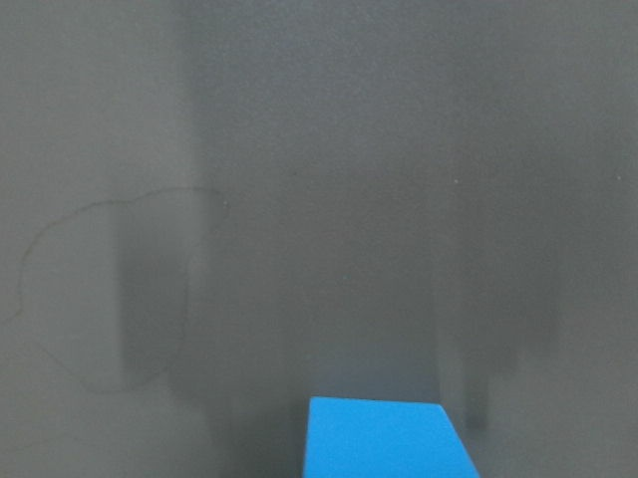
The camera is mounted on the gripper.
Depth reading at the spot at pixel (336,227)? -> About 16.4 cm.
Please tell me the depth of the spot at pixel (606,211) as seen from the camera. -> About 16.2 cm.
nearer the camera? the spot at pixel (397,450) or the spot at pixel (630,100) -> The spot at pixel (397,450).
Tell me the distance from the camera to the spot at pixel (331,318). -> About 16.7 cm.
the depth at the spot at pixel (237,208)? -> About 16.3 cm.
